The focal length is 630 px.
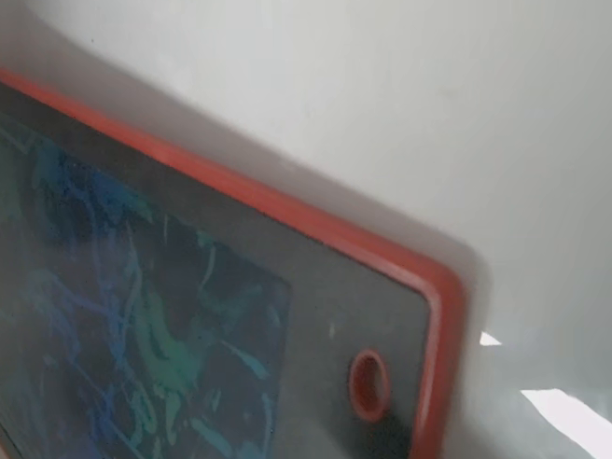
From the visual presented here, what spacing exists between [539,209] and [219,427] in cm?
8.2

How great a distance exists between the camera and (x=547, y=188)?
8.0 centimetres

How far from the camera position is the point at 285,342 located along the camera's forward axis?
0.380ft

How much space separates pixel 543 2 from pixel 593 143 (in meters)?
0.015

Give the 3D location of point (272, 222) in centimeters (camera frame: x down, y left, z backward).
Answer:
(-0.1, 0.6, -10.9)

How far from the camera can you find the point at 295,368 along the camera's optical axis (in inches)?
4.55

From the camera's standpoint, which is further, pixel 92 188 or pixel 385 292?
pixel 92 188

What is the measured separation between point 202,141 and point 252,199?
0.063ft

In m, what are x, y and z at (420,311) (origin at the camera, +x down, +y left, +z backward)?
(0.010, -0.015, -0.094)

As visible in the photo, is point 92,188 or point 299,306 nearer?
point 299,306

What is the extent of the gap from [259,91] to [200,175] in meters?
0.020

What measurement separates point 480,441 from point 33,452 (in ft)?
0.543

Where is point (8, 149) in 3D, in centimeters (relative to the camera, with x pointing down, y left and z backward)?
(-2.2, 8.8, -17.1)

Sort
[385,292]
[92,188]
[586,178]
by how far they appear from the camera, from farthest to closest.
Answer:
[92,188], [385,292], [586,178]

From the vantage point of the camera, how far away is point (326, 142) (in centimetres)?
10.1

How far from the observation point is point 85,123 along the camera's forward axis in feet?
0.450

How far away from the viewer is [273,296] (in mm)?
114

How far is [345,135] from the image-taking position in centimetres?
9.8

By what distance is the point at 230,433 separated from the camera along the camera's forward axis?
0.133m

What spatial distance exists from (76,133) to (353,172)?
0.076 metres

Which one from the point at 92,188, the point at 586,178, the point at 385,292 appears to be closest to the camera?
the point at 586,178

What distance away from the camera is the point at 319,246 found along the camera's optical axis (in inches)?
4.07
